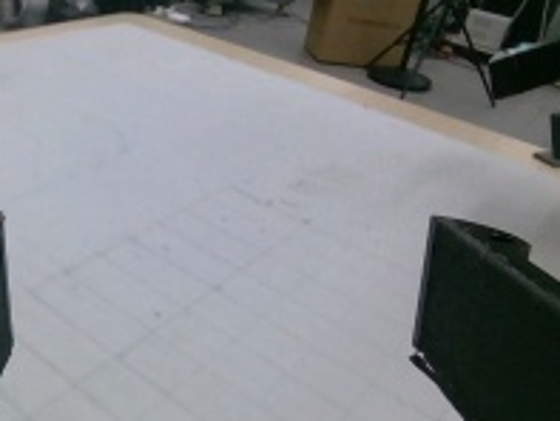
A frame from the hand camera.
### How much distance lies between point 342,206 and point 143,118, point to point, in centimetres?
14.3 centimetres.

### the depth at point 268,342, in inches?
9.3 inches.

